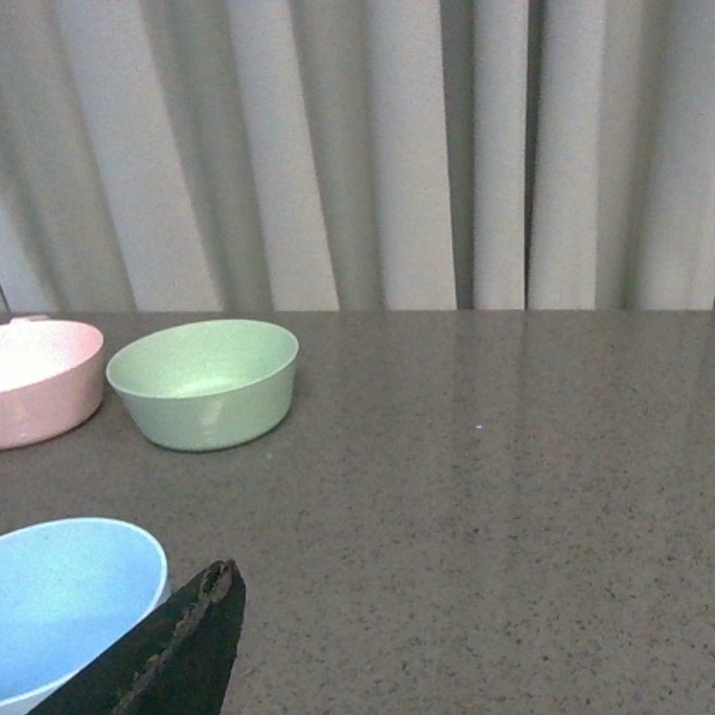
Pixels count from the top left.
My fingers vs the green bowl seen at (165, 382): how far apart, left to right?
8.1 in to the left.
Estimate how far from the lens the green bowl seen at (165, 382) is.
It's 18.8 in away.
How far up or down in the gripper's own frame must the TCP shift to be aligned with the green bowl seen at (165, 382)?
Move the gripper 5.8 in down.
